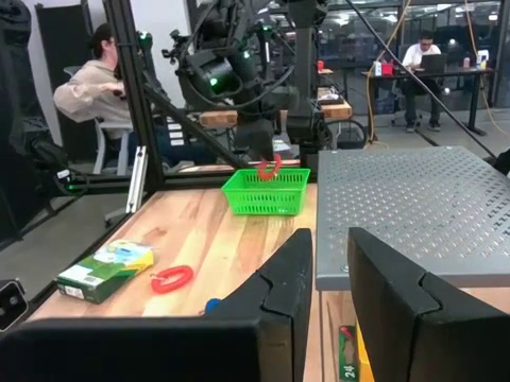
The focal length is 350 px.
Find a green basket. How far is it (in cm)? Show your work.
Location: (258, 196)
Opposite edges: (223, 192), (305, 192)
Apparent size = 305 - 223 = 82 px
Real size: about 14.9 cm
Distance = focal length * real size / apparent size = 350 * 14.9 / 82 = 63.6 cm
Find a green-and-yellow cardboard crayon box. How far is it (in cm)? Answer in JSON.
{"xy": [94, 279], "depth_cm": 42.9}
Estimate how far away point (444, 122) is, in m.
4.56
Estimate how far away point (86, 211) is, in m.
2.91
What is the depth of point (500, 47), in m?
4.00
